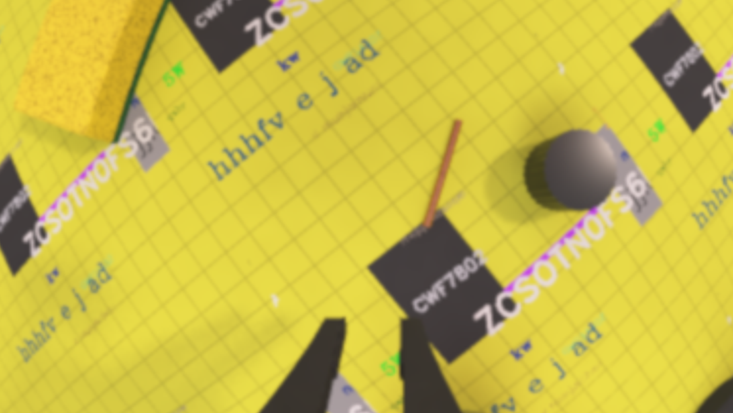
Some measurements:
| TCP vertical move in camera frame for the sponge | up |
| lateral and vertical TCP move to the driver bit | right 0.03 metres; up 0.03 metres |
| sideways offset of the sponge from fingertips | left 0.15 metres |
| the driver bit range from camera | 0.22 metres |
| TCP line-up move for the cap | right 0.09 metres; up 0.04 metres |
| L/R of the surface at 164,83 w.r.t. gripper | left |
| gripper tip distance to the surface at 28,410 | 0.28 metres |
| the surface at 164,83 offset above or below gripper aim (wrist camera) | up 0.08 metres |
